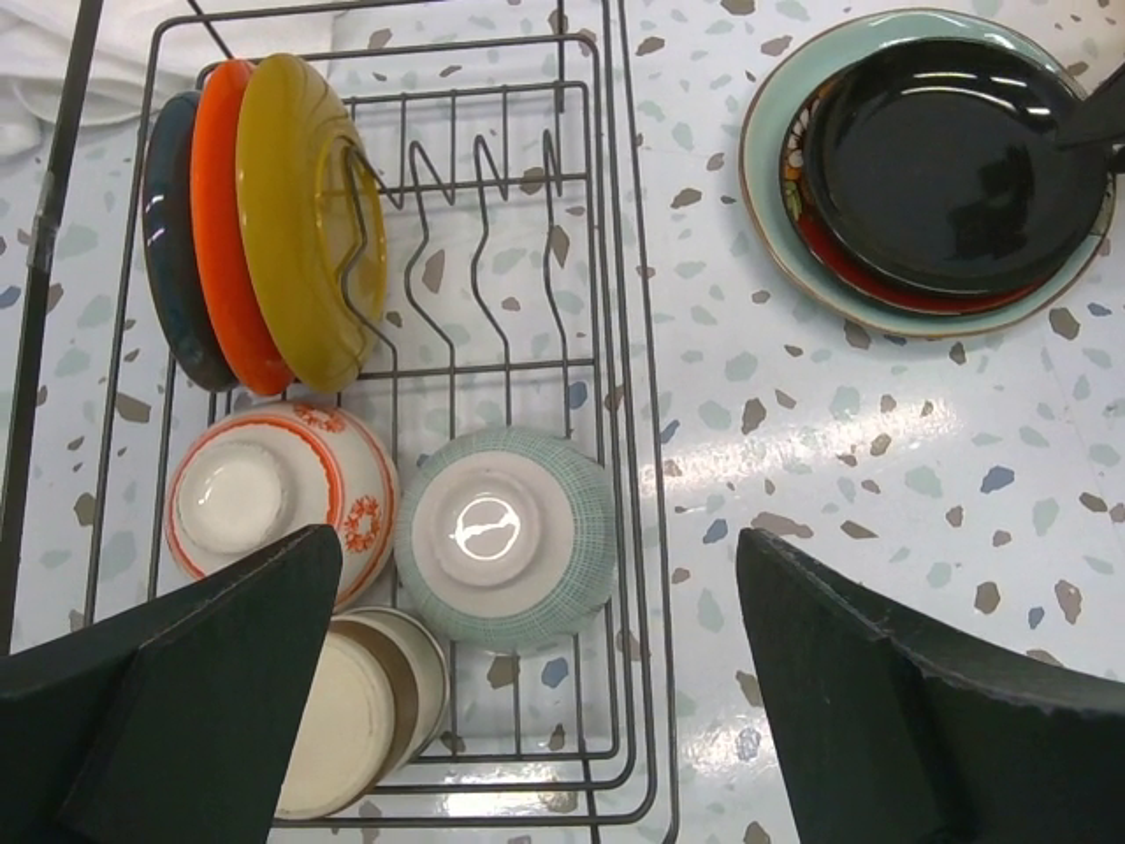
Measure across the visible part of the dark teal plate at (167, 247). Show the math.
Actual span: about 11.6 cm
Opposite edges: (163, 107), (198, 386)
Span in the image = sqrt((198 - 163)^2 + (386 - 107)^2) = 281 px
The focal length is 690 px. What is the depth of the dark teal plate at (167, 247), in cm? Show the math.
Depth = focal length * actual span / span in the image = 690 * 11.6 / 281 = 28.5 cm
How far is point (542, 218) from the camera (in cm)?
40.1
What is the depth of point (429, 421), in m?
0.378
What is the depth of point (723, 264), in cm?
38.8
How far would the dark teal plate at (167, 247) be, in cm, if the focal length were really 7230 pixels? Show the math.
Depth = focal length * actual span / span in the image = 7230 * 11.6 / 281 = 298.5 cm
